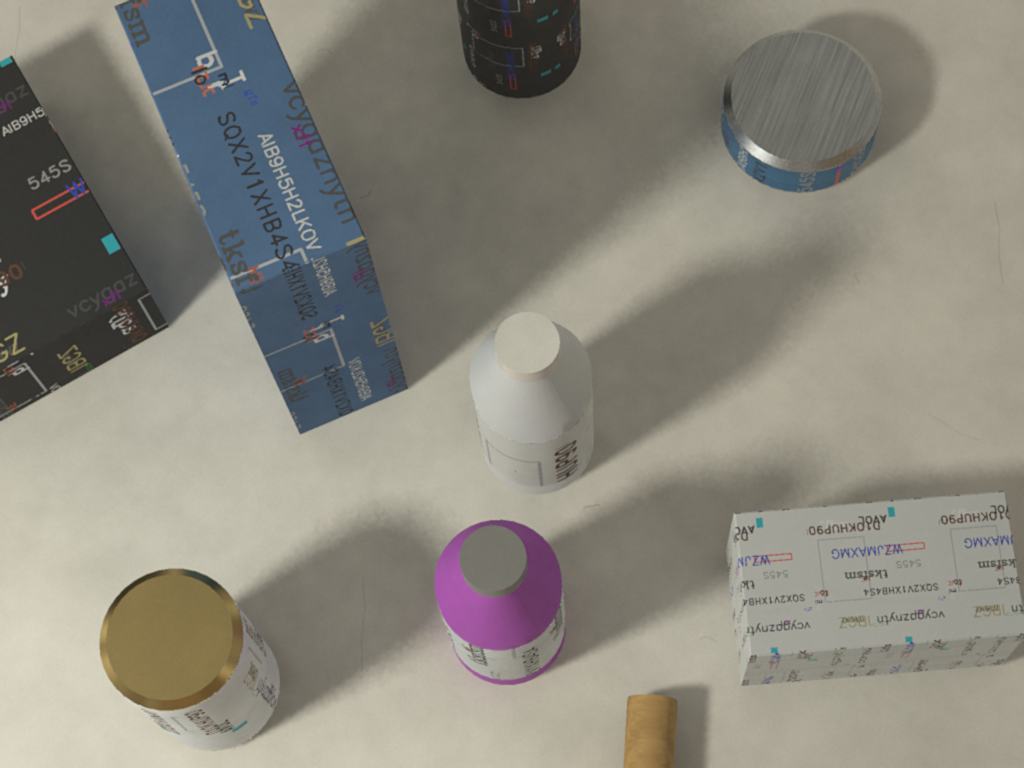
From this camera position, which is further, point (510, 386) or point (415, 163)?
point (415, 163)

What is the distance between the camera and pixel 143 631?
0.952 metres

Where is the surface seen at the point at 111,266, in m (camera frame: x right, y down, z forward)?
(-0.207, -0.061, 1.081)

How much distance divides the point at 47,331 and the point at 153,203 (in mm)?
118

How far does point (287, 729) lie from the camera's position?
105.7 centimetres

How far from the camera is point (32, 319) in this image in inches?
42.25

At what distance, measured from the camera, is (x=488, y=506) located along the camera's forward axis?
109.0 cm

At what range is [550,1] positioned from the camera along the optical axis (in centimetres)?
107.0

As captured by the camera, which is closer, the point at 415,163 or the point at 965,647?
the point at 965,647

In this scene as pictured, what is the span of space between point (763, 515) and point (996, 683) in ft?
0.511

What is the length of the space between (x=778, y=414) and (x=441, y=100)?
25.9 cm

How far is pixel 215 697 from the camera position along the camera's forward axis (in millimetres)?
951

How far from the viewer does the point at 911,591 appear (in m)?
0.991

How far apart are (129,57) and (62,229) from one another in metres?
0.143

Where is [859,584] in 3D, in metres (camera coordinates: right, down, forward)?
(0.165, 0.095, 0.993)

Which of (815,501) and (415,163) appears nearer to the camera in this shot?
(815,501)

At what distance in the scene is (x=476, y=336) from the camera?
3.679 ft
